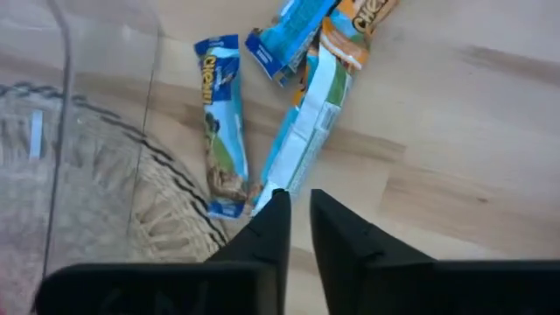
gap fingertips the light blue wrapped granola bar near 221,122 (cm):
10.7
